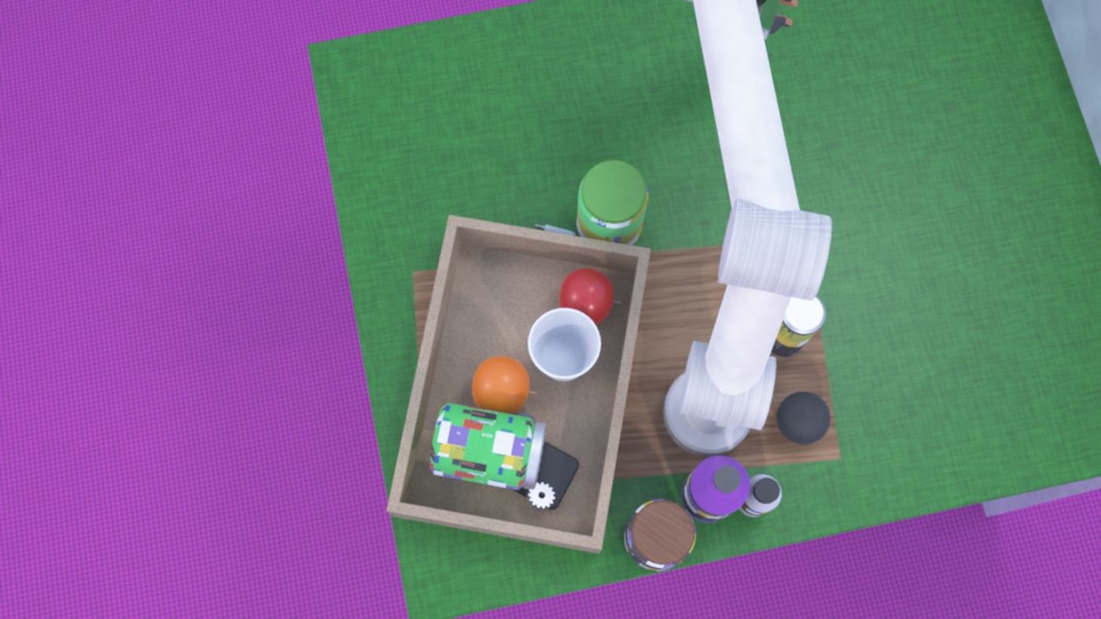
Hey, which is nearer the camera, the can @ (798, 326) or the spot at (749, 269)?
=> the spot at (749, 269)
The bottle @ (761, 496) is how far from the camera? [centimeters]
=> 140 centimetres
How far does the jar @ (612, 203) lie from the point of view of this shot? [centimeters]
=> 146 centimetres
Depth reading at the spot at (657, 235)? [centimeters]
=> 159 centimetres
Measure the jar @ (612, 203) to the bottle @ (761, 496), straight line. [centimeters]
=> 40 centimetres
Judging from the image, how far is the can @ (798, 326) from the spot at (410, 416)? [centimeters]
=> 48 centimetres
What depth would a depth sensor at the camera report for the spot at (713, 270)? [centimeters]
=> 157 centimetres
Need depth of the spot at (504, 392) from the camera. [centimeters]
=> 144 centimetres
